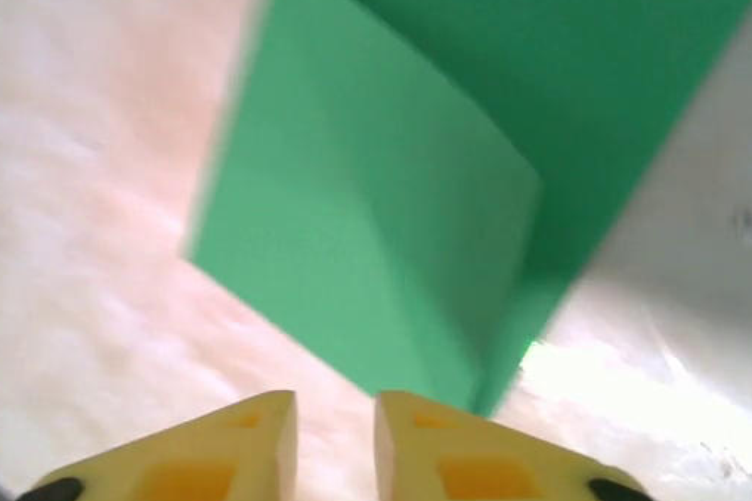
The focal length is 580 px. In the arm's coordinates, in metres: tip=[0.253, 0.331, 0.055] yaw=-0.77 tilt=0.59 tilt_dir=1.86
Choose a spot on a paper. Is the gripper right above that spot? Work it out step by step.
Paper: at (378, 222)
Where the gripper would land: (441, 319)
Error right in the image: about -0.016 m
Error up in the image: about 0.022 m
Image right, in the arm's axes = (cos(yaw), sin(yaw)) = (cos(-0.77), sin(-0.77)) = (0.718, -0.696)
Image up, in the arm's axes = (-sin(yaw), cos(yaw)) = (0.696, 0.718)
Move = error right * image right + error up * image up = -0.016 * (0.718, -0.696) + 0.022 * (0.696, 0.718) = (0.004, 0.027) m
New position = tip + move = (0.253, 0.331) + (0.004, 0.027) = (0.257, 0.358) m
Length of the move = sqrt(0.004^2 + 0.027^2) = 0.027 m
Lined up (within 0.02 m)? 0.027 >= 0.02, so no
